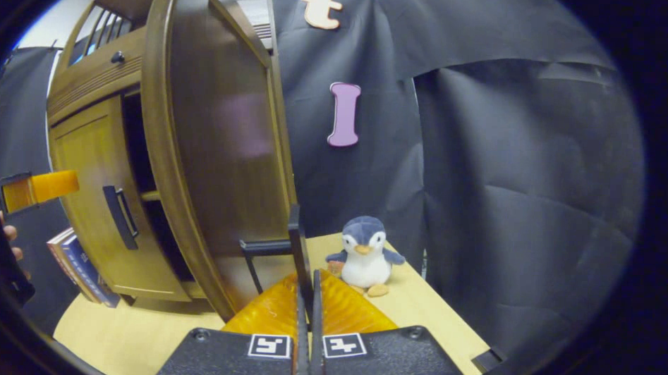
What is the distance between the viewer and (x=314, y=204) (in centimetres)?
103.7

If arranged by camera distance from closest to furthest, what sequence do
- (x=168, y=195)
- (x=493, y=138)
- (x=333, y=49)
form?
(x=168, y=195), (x=493, y=138), (x=333, y=49)

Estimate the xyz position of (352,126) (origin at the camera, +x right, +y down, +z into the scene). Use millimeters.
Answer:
(84, -300, 950)

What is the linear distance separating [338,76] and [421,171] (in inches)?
24.08

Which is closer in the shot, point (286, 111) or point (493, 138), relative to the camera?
point (493, 138)

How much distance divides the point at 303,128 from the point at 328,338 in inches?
36.36

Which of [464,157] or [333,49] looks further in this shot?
[333,49]

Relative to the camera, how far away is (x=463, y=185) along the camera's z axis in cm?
68.9

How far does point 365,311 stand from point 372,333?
2.3cm

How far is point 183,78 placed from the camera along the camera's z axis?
0.278ft

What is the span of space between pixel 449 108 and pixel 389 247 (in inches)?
21.78

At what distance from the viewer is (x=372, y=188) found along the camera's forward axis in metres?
1.074

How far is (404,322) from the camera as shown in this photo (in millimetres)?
402

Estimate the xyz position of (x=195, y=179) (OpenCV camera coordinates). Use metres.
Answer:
(-0.073, -0.005, 0.103)

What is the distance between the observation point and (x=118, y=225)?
25.4 centimetres

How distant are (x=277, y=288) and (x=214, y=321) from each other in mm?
503

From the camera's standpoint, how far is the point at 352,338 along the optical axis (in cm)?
6.3

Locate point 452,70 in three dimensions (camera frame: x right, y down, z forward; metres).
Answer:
(0.389, -0.410, 0.554)

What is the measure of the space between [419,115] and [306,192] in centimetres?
66.3

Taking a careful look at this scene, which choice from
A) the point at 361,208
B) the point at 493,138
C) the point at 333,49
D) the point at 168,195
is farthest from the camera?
the point at 361,208

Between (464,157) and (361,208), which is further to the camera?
(361,208)

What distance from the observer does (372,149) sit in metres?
1.009

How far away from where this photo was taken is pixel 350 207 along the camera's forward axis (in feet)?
3.565
